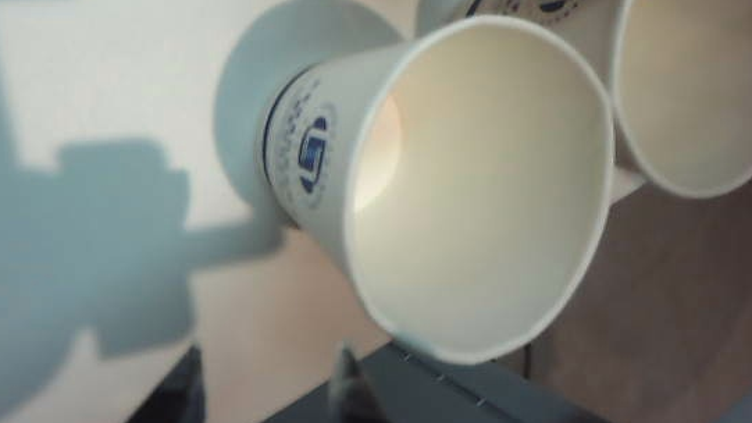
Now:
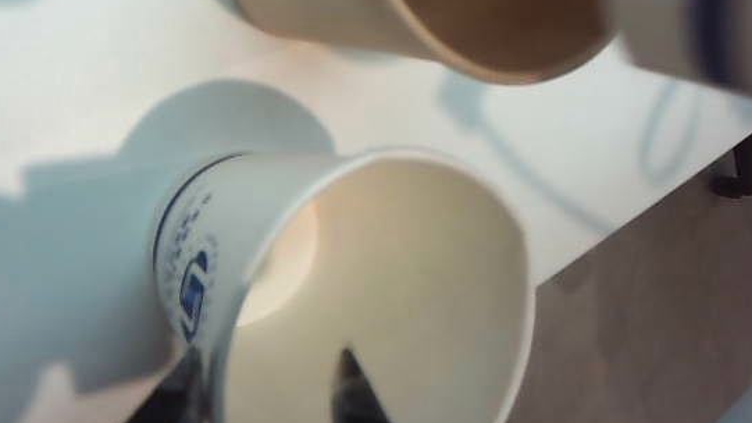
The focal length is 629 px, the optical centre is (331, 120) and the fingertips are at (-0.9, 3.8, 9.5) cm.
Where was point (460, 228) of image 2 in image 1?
[542, 108]
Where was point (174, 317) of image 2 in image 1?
[291, 184]
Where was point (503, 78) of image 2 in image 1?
out of view
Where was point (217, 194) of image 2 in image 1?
[325, 79]
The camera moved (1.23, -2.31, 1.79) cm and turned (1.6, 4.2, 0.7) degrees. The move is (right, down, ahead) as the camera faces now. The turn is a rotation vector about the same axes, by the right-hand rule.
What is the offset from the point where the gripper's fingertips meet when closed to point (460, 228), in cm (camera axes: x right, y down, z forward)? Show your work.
Same point in image 1: (542, 108)
Lens distortion: small
With the camera's turn undone = (542, 108) rotated by (-1.6, -4.2, -0.7) degrees = (492, 123)
Parallax in y = 123 - 228 = -105 px
Pixels from centre = 123 - 120 = 3 px
Depth = (focal length * move down - pixels from centre * move ahead) / parallax = (629 * (-2.31) - 3 * 1.79) / (-105) = (-1452.99 - 5.37) / (-105) = -1458.36 / (-105) = 13.9 cm
Right of the camera = (x - centre x) * depth / focal length = (460 - 331) * 13.9 / 629 = 2.9 cm
Down from the camera = (y - centre y) * depth / focal length = (228 - 120) * 13.9 / 629 = 2.4 cm
From the fingertips = (right, down, depth) - fingertips = (2.9, 2.4, 13.9) - (-0.9, 3.8, 9.5) = (3.8, -1.4, 4.4) cm
Is that point where the fingertips would close? no
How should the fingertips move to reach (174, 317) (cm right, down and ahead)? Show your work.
Same point in image 1: (291, 184)
Lens distortion: small
With the camera's turn undone = (291, 184) rotated by (-1.6, -4.2, -0.7) degrees = (245, 203)
Parallax in y = 203 - 317 = -114 px
Pixels from centre = 203 - 120 = 83 px
Depth = (focal length * move down - pixels from centre * move ahead) / parallax = (629 * (-2.31) - 83 * 1.79) / (-114) = (-1452.99 - 148.57) / (-114) = -1601.56 / (-114) = 14.0 cm
Right of the camera = (x - centre x) * depth / focal length = (174 - 331) * 14.0 / 629 = -3.5 cm
Down from the camera = (y - centre y) * depth / focal length = (317 - 120) * 14.0 / 629 = 4.4 cm
From the fingertips = (right, down, depth) - fingertips = (-3.5, 4.4, 14.0) - (-0.9, 3.8, 9.5) = (-2.6, 0.6, 4.5) cm
Is that point where the fingertips would close? no
